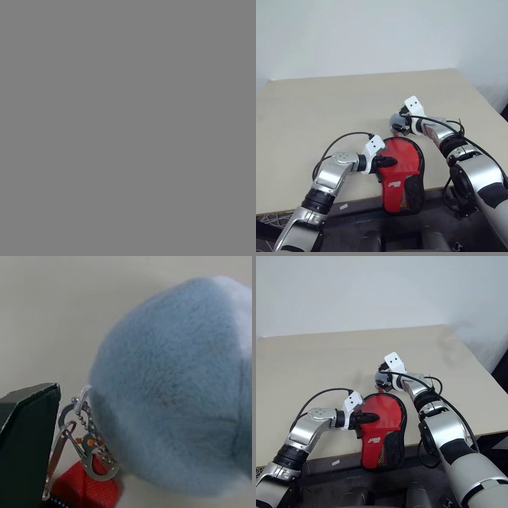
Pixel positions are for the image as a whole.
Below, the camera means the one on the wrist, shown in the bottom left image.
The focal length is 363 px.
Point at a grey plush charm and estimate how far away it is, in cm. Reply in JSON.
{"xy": [204, 385], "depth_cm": 8.7}
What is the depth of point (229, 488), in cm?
9.3
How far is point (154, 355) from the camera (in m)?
0.093
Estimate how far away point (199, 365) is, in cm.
8.9
